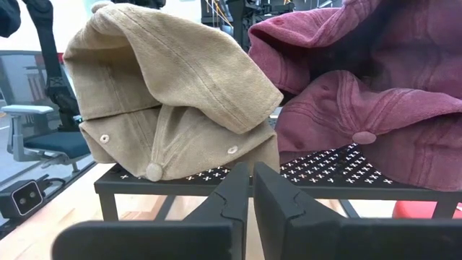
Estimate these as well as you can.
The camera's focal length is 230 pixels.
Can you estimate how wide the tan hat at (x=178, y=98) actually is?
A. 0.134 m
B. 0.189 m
B. 0.189 m
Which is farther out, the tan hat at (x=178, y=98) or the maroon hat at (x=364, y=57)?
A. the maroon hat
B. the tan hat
A. the maroon hat
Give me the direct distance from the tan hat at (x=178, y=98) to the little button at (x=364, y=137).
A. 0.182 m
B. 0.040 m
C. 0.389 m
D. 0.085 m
A. 0.182 m
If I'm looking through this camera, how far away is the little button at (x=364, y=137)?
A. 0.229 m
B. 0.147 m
A. 0.229 m
